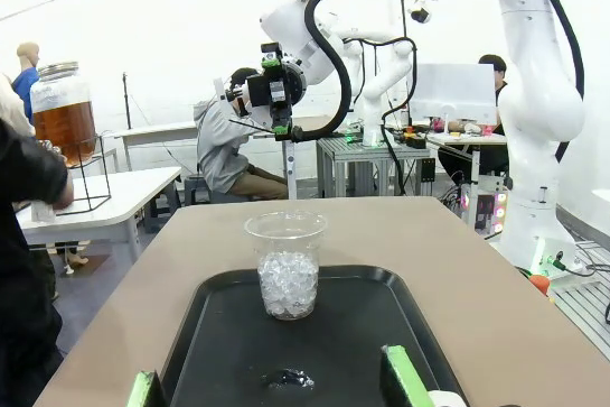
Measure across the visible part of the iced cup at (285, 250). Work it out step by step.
Physical size: about 12.8 cm
Edges: (285, 212), (285, 320)
Apparent size = 320 - 212 = 108 px
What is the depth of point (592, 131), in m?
2.35
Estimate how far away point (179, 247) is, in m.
0.69
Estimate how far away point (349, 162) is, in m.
2.25
